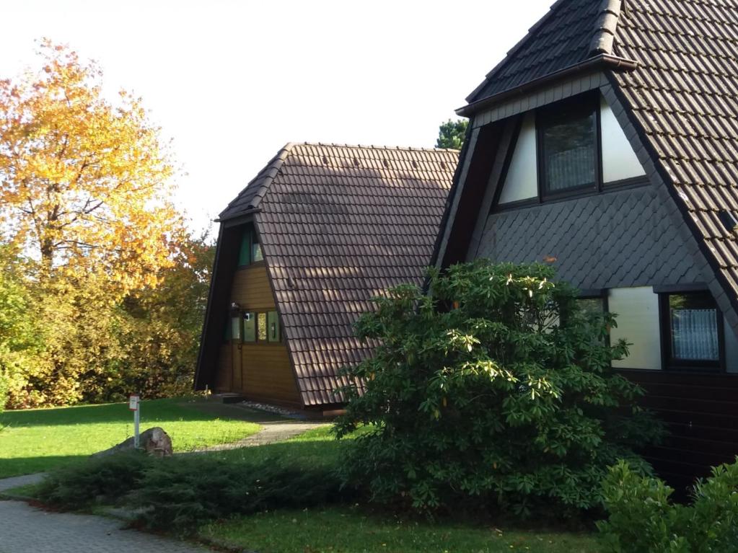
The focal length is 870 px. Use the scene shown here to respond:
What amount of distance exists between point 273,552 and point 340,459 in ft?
7.52

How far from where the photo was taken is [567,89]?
1125 centimetres

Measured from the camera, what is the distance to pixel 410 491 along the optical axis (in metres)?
9.79

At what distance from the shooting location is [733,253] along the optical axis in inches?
347

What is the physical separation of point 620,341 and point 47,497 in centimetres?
784

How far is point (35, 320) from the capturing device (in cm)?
2704

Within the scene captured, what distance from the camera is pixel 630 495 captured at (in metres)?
6.09

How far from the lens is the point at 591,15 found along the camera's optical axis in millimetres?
11803

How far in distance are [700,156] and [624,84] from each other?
1.29 metres

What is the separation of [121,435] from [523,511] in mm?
11573

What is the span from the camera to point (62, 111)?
31.6 m

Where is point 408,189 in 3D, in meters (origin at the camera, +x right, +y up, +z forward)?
(1.13, 2.47, 24.83)

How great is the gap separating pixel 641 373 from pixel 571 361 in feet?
4.27

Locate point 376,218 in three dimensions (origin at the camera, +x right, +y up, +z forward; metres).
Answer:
(0.20, 1.57, 23.64)

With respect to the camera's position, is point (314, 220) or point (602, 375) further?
point (314, 220)

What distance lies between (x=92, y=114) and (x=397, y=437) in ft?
83.5

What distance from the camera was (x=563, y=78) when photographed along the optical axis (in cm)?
1123

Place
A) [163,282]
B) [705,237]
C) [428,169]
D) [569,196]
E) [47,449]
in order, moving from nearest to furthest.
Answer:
[705,237] < [569,196] < [47,449] < [428,169] < [163,282]

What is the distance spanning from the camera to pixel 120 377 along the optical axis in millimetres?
30019

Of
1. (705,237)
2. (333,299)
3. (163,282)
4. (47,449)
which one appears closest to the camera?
(705,237)

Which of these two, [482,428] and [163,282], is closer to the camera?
[482,428]

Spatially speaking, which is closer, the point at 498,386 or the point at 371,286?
the point at 498,386

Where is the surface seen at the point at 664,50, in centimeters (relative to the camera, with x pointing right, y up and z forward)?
(374, 287, 1106)
